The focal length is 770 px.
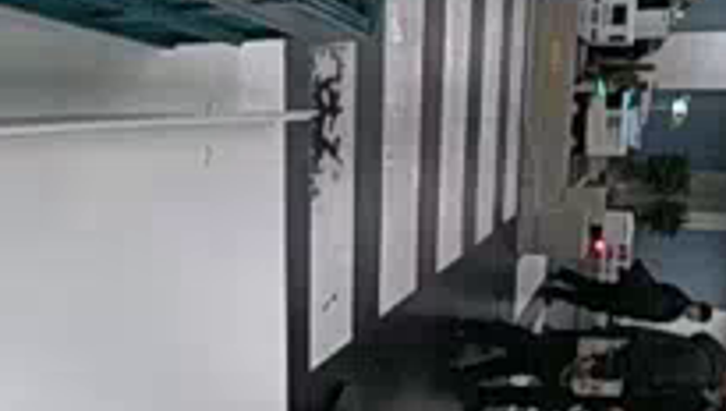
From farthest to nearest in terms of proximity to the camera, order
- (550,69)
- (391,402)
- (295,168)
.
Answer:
(550,69) → (391,402) → (295,168)

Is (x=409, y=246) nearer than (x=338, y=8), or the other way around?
(x=338, y=8)

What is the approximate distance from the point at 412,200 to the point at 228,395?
10.339ft

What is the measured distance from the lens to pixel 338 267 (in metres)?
2.923

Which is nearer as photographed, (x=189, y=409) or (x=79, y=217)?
(x=79, y=217)

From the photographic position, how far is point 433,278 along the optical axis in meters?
4.226

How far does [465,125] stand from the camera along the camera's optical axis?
4641 millimetres

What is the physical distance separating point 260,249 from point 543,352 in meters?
4.371

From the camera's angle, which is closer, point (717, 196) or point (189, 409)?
point (189, 409)

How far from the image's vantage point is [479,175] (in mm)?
5162

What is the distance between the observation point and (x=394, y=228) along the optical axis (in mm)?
3544

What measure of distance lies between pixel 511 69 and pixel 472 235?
4.967ft

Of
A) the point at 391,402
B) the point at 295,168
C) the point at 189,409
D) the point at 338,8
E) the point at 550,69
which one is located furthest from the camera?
the point at 550,69

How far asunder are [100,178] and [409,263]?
130.95 inches

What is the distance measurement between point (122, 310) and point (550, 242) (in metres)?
6.449

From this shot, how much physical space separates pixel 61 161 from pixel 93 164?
3.0 centimetres

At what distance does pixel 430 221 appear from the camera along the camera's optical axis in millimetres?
4087

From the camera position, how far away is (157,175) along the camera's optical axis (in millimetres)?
551

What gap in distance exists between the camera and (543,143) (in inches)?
278.24

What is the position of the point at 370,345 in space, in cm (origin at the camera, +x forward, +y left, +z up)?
(334.1, -2.3, -61.2)

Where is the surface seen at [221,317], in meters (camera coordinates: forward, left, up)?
(0.645, 0.122, -0.096)

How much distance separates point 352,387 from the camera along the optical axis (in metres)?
3.120

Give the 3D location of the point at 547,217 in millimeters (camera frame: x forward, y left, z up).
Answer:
(6788, -1549, -118)
